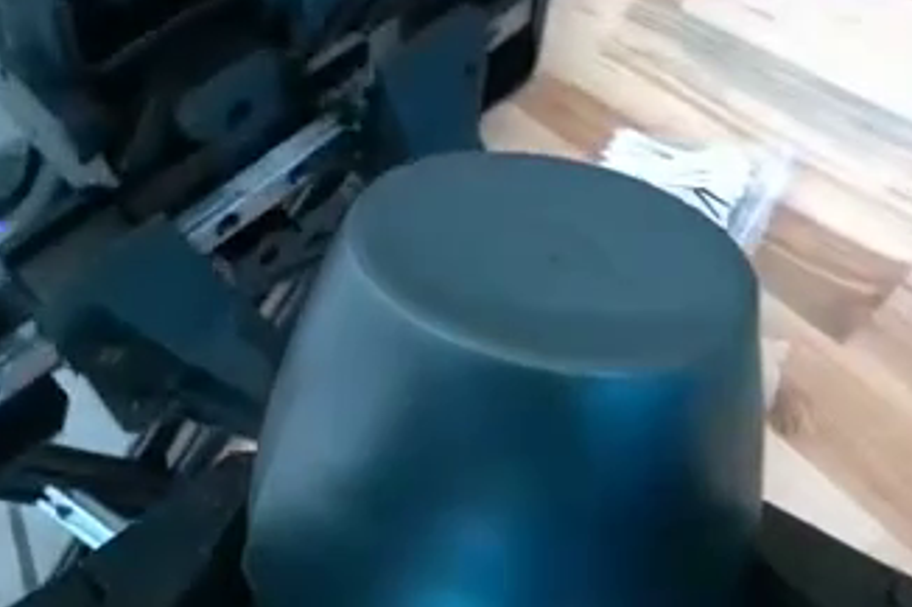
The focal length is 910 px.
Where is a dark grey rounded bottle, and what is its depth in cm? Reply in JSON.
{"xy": [510, 482], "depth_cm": 6.8}
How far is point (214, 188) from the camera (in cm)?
19.5
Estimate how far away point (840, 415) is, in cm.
35.8
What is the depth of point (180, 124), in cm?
18.1
